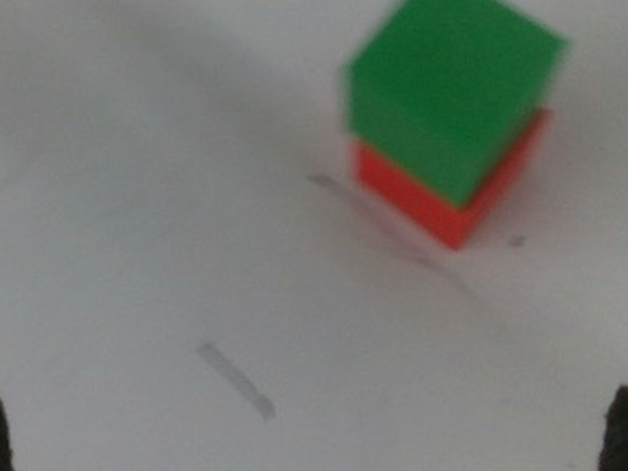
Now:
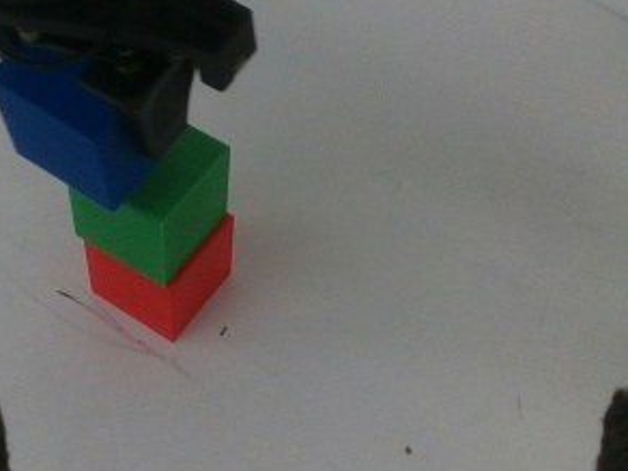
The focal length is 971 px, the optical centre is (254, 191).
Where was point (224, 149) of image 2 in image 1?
[558, 44]
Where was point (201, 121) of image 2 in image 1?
out of view
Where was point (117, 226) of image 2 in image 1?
[409, 137]
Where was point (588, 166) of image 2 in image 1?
out of view
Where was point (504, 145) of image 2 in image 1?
out of view
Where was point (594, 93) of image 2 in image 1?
out of view
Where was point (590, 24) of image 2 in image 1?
out of view
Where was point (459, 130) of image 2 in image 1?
out of view
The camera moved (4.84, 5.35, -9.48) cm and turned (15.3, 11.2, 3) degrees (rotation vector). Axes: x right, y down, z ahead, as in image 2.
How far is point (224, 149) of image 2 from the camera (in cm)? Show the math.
Same point in image 1: (558, 44)
Lens distortion: small
Corrected for the turn = (558, 44) rotated by (-15.3, -11.2, -3) degrees = (356, 296)
Shift in y = 296 − 149 = 147 px
Pixels from centre = 296 − 191 = 105 px
Depth = (focal length × move down − pixels from centre × move ahead) / shift = (971 × 5.35 − 105 × (-9.48)) / 147 = (5194.85 − (-995.4)) / 147 = 6190.25 / 147 = 42.1 cm
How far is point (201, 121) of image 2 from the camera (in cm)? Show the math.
Same point in image 1: out of view, so can't triangulate
Estimated depth ≈ 56.2 cm
